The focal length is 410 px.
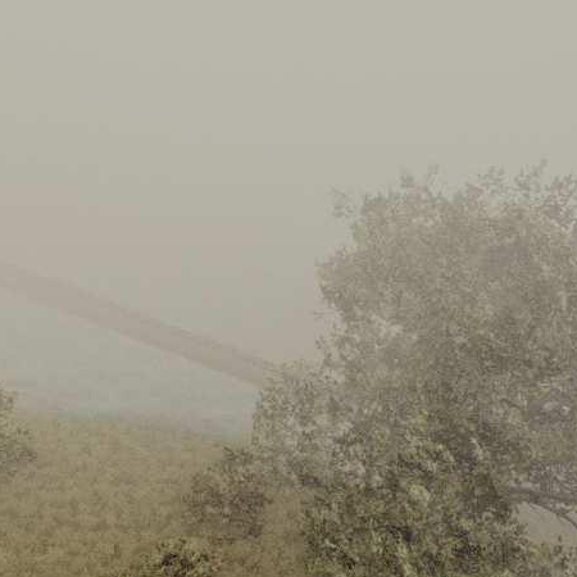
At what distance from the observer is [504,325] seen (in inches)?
440

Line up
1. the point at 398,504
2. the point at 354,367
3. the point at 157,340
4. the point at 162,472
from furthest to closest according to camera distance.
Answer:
the point at 157,340 → the point at 162,472 → the point at 354,367 → the point at 398,504

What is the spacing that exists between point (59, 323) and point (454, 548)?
31939 millimetres

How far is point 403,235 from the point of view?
44.6 feet

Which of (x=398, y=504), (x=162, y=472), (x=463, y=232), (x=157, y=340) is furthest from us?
(x=157, y=340)

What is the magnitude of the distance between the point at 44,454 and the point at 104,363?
12485 mm

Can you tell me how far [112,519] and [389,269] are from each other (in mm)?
12503

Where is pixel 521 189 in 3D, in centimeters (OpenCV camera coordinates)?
(701, -292, 1206)

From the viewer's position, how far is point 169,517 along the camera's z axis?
15.3 metres

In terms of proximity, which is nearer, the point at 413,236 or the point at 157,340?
the point at 413,236

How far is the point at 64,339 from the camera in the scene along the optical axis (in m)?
30.3

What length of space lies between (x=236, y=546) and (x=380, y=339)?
918 cm

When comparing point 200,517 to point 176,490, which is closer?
point 200,517

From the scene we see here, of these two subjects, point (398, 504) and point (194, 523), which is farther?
point (194, 523)

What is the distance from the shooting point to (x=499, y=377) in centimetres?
1174

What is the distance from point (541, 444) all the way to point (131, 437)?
17.2m

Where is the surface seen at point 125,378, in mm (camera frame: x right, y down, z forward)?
(-10300, 5950, 26771)

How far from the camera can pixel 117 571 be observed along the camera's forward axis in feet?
39.0

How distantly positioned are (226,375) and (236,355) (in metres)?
3.09
